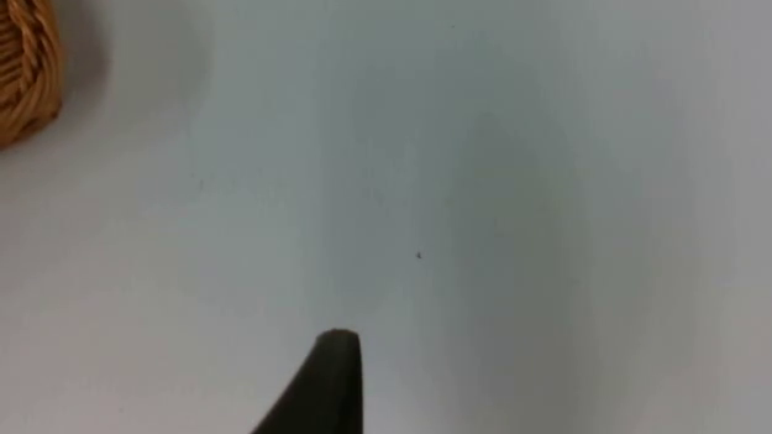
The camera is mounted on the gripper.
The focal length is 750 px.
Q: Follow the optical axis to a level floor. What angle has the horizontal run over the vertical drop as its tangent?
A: 14 degrees
